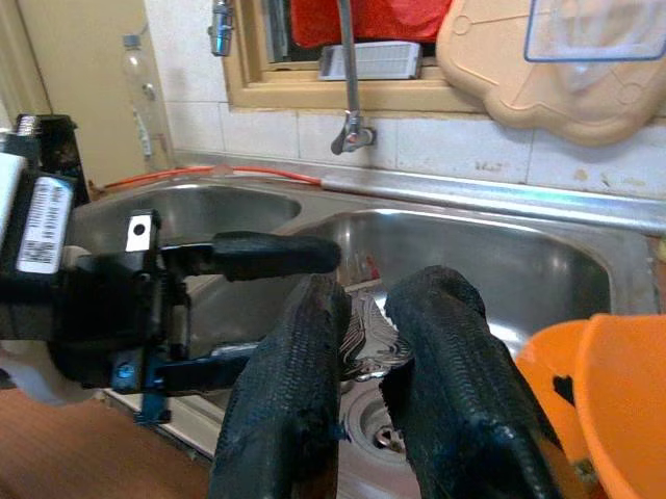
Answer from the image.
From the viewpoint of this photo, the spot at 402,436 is 3 in away.
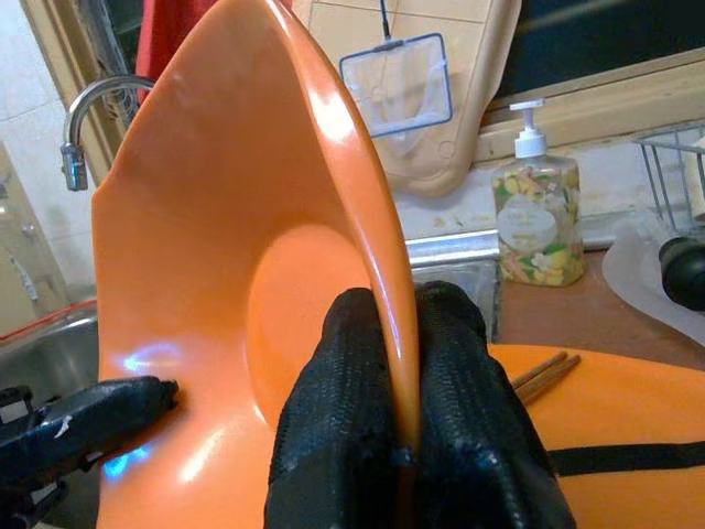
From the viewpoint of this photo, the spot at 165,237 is 8 in away.
